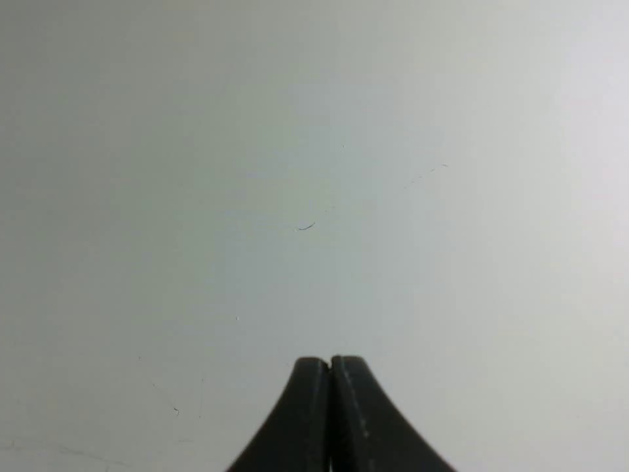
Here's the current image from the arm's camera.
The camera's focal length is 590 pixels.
[INFO] farther one between the point at column 2, row 30 and the point at column 532, row 227: the point at column 532, row 227
[INFO] the point at column 249, row 174 depth (from camera): 39.5 centimeters
[INFO] depth at the point at column 278, row 217: 40.0 centimeters
[INFO] the point at column 427, row 229 observed depth: 41.9 centimeters
[INFO] the point at column 263, row 181 distance from lens: 39.7 centimeters
